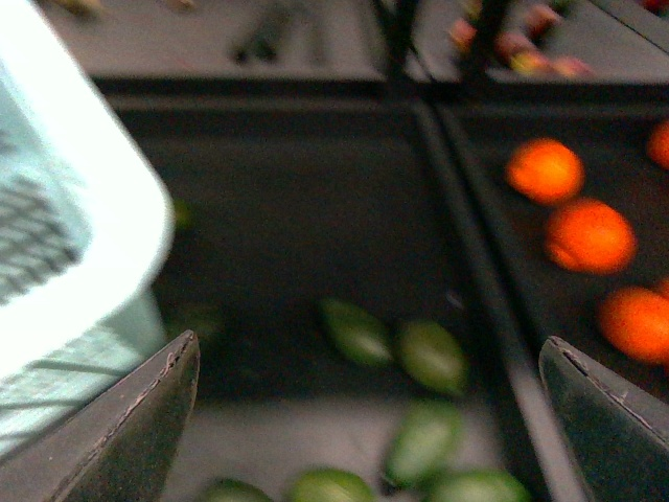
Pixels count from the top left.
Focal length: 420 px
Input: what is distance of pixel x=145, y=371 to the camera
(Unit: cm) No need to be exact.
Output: Roughly 8 cm.
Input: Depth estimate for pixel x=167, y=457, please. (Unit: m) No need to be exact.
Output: Somewhere near 0.09 m.
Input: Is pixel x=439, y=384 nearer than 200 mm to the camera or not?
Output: no
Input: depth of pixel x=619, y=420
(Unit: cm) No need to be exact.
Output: Approximately 8 cm.
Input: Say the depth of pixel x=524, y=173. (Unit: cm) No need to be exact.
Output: It's roughly 65 cm from the lens.
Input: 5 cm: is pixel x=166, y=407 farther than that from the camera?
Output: yes
